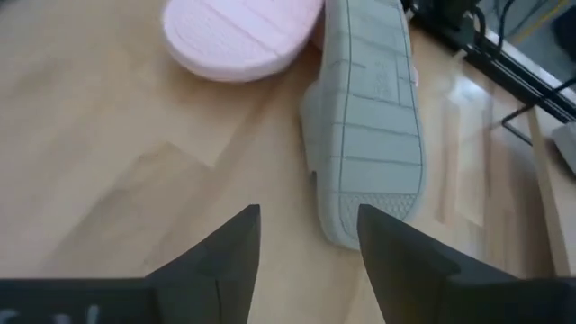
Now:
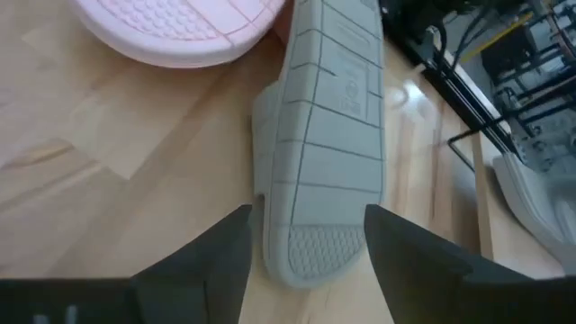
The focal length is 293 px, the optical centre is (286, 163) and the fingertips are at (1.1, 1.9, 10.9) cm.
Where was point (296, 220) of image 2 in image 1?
[344, 187]
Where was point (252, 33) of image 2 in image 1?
[293, 45]
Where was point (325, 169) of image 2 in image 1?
[365, 146]
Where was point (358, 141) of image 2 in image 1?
[393, 121]
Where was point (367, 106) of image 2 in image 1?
[399, 91]
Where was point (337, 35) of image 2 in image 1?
[364, 34]
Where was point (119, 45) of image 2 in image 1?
[195, 67]
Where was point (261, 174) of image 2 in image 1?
[312, 156]
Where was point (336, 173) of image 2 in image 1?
[375, 148]
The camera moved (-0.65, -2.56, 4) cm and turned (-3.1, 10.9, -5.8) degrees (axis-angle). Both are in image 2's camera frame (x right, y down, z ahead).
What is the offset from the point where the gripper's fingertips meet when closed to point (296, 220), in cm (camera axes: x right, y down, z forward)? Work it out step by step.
In image 1: (344, 187)
Lens distortion: small
Corrected for the turn = (344, 187) rotated by (3.1, -10.9, 5.8) degrees = (286, 174)
Disparity in y = 174 - 220 = -46 px
Pixels from centre = 174 - 163 = 11 px
Depth = (focal length * move down - pixels from centre * move ahead) / disparity = (293 * (-2.56) - 11 * 4) / (-46) = (-750.08 - 44) / (-46) = -794.08 / (-46) = 17.3 cm
Right of the camera = (x - centre x) * depth / focal length = (296 - 286) * 17.3 / 293 = 0.6 cm
Down from the camera = (y - centre y) * depth / focal length = (220 - 163) * 17.3 / 293 = 3.4 cm
Offset = (right, down, depth) - fingertips = (0.6, 3.4, 17.3) - (1.1, 1.9, 10.9) = (-0.5, 1.5, 6.4) cm
Between the fingers? no
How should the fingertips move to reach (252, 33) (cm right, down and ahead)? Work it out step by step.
In image 1: (293, 45)
Lens distortion: small
Corrected for the turn = (293, 45) rotated by (3.1, -10.9, 5.8) degrees = (250, 23)
Disparity in y = 23 - 33 = -10 px
Pixels from centre = 23 - 163 = -140 px
Depth = (focal length * move down - pixels from centre * move ahead) / disparity = (293 * (-2.56) - (-140) * 4) / (-10) = (-750.08 - (-560)) / (-10) = -190.08 / (-10) = 19.0 cm
Right of the camera = (x - centre x) * depth / focal length = (252 - 286) * 19.0 / 293 = -2.2 cm
Down from the camera = (y - centre y) * depth / focal length = (33 - 163) * 19.0 / 293 = -8.4 cm
Offset = (right, down, depth) - fingertips = (-2.2, -8.4, 19.0) - (1.1, 1.9, 10.9) = (-3.3, -10.3, 8.1) cm
Between the fingers? no
